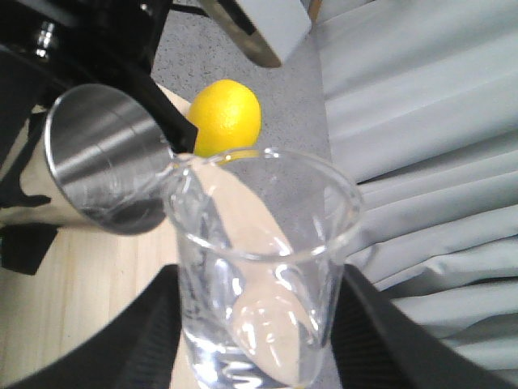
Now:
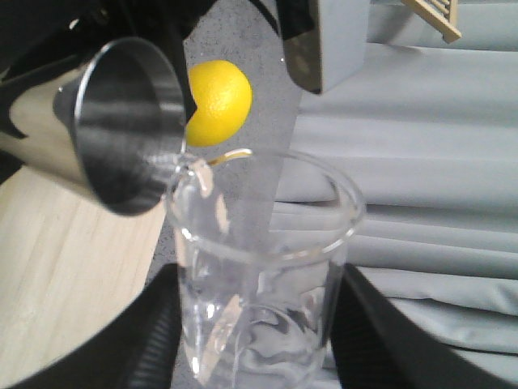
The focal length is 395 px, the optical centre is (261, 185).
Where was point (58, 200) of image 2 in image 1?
[118, 258]
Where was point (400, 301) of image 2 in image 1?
[498, 241]
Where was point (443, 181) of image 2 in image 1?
[498, 103]
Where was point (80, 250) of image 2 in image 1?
hidden
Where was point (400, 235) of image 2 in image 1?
[472, 175]
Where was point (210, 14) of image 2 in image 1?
[199, 45]
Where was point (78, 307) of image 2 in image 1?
hidden
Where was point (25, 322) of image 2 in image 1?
hidden
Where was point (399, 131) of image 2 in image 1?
[432, 74]
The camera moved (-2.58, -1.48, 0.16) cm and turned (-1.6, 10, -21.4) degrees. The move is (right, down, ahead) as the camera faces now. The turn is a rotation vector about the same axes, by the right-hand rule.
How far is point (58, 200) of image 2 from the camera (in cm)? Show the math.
In image 1: (118, 258)
Lens distortion: small
With the camera's turn undone = (118, 258) rotated by (1.6, -10, 21.4) degrees = (19, 177)
Shift in x = 19 - 58 = -39 px
Pixels from centre = 19 - 261 = -242 px
Depth = (focal length * move right - pixels from centre * move ahead) / shift = (395 * (-2.58) - (-242) * 0.16) / (-39) = (-1019.1 - (-38.72)) / (-39) = -980.38 / (-39) = 25.1 cm
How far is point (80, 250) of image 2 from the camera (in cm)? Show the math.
In image 1: hidden, so can't triangulate
Depth: about 26.6 cm
